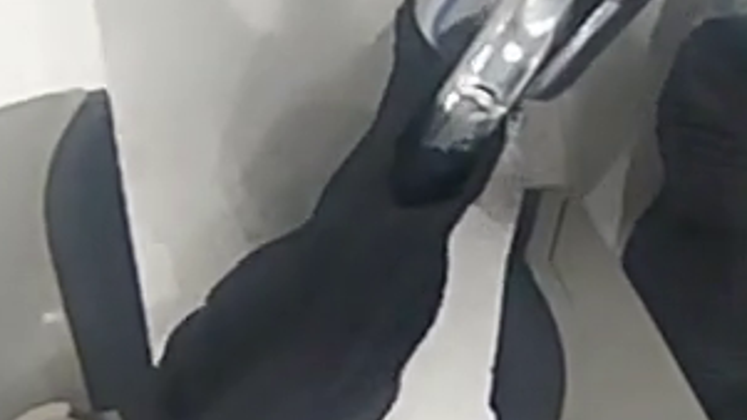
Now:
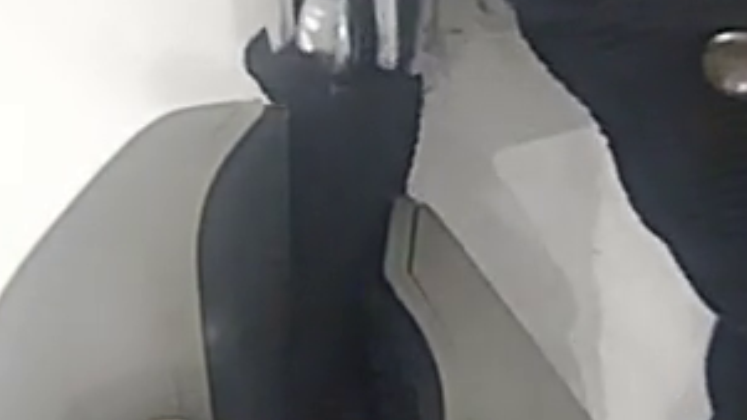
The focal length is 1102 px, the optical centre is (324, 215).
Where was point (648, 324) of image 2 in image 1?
out of view
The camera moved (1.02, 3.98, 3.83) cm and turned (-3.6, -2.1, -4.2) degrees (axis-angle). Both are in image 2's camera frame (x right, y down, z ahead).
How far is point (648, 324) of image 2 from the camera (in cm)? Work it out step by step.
In image 1: out of view, so can't triangulate
Depth ≈ 15.3 cm
